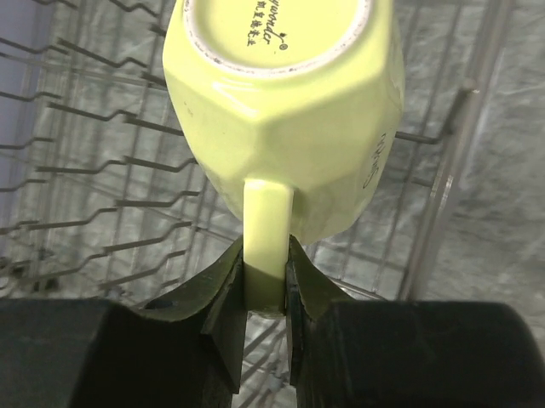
The spot at column 403, row 166 appears at a camera distance of 0.252 m.
The spot at column 269, row 297 appears at a camera distance of 0.116 m.
The spot at column 119, row 45 appears at a camera distance of 0.346 m.
The spot at column 106, row 36 appears at a camera distance of 0.352 m.
The spot at column 40, row 313 appears at a camera distance of 0.033 m.
The spot at column 71, row 70 appears at a camera distance of 0.371 m.
The depth at the spot at column 465, row 252 is 0.239 m.
In the real scene, the spot at column 40, row 313 and the spot at column 106, row 36 are separated by 0.403 m, point to point.
